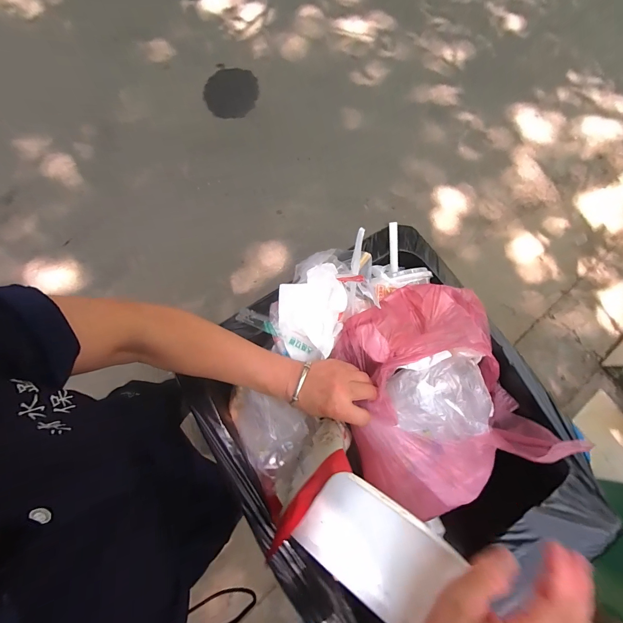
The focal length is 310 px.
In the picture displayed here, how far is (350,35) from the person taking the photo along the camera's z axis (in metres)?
1.66

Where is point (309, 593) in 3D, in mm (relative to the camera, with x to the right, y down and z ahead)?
(-2, 361, 395)

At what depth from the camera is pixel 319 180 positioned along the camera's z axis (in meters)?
1.46

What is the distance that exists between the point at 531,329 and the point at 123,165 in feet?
6.43

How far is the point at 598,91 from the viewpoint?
161.8 cm

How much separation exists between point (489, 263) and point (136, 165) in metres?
1.70

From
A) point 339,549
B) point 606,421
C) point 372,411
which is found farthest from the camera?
point 606,421

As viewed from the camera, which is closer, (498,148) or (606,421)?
(606,421)

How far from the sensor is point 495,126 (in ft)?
5.15

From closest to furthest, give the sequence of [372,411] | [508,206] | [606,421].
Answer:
[372,411], [606,421], [508,206]

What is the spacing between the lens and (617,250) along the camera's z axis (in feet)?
4.50

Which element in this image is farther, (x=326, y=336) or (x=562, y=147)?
(x=562, y=147)

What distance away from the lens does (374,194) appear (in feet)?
4.58

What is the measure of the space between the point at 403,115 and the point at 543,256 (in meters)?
0.97

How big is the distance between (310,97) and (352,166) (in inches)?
17.35

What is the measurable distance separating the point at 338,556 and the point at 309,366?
199mm

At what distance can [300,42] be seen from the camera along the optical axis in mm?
1689

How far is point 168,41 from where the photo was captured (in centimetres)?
162.4

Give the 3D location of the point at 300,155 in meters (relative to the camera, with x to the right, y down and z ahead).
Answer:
(-0.051, -0.751, 1.483)

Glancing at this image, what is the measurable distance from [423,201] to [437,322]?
121.4 cm

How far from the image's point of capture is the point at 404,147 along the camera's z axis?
1557 mm

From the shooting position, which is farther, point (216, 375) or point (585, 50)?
point (585, 50)

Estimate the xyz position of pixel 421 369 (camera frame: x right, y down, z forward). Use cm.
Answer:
(13.9, 7.3, 39.1)
